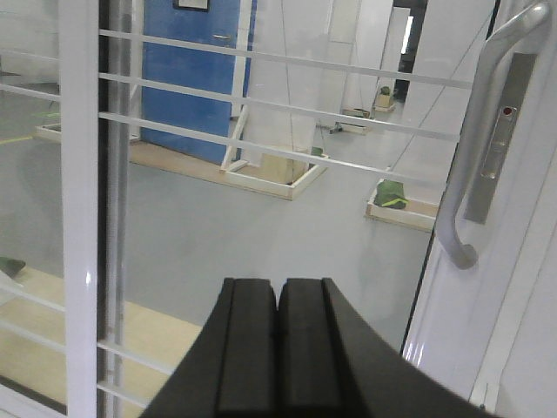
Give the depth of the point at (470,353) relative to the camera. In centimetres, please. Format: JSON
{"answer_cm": 60.2}

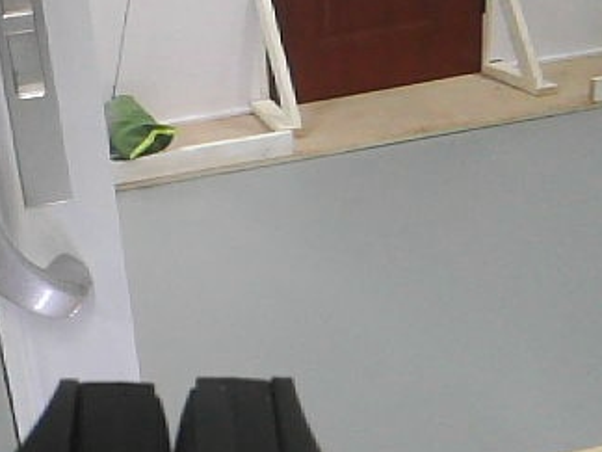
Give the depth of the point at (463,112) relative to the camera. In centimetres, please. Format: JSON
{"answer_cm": 326.9}

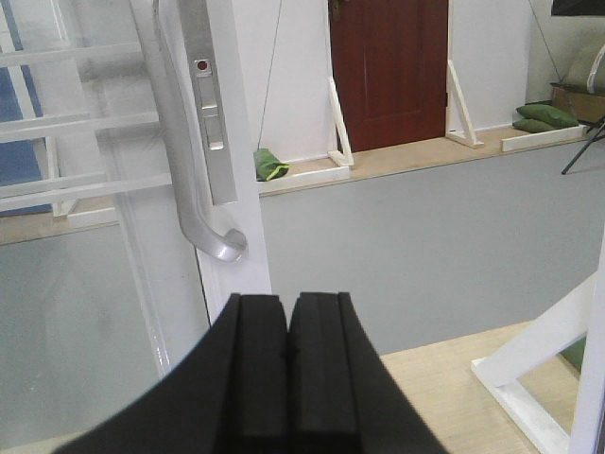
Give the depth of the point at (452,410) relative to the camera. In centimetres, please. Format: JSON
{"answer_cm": 118.4}

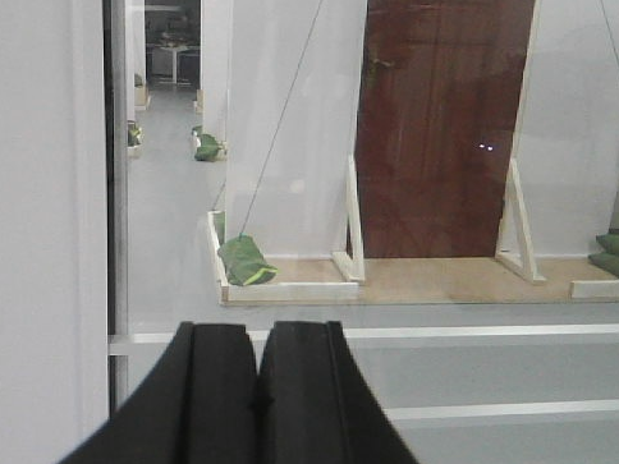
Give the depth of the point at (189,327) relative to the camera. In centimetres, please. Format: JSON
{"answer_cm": 11.1}

